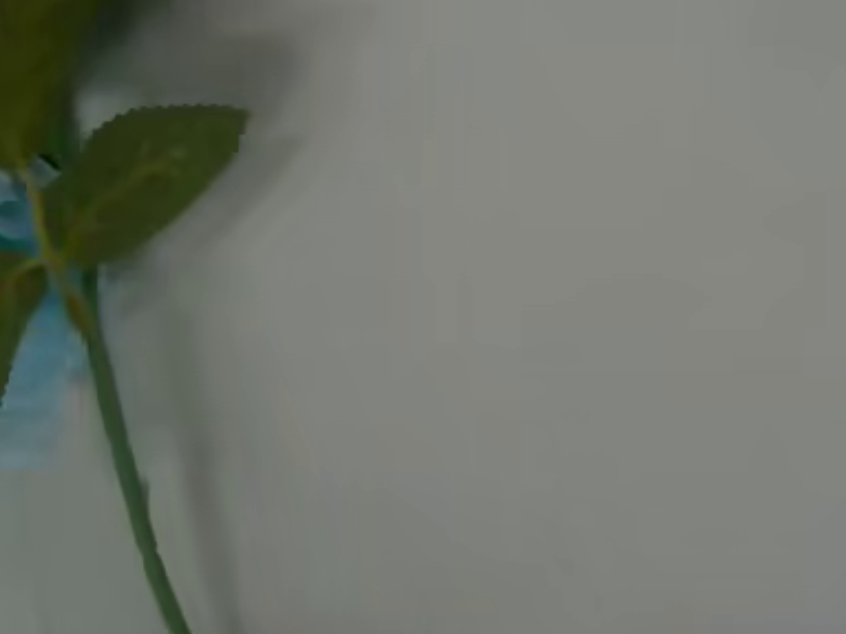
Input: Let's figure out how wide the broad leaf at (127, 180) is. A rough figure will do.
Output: 0.03 meters
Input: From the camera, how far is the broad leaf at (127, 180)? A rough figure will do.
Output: 0.21 meters
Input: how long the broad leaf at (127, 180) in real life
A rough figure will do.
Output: 0.05 meters
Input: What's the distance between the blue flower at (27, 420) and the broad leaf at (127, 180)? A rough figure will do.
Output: 0.10 meters
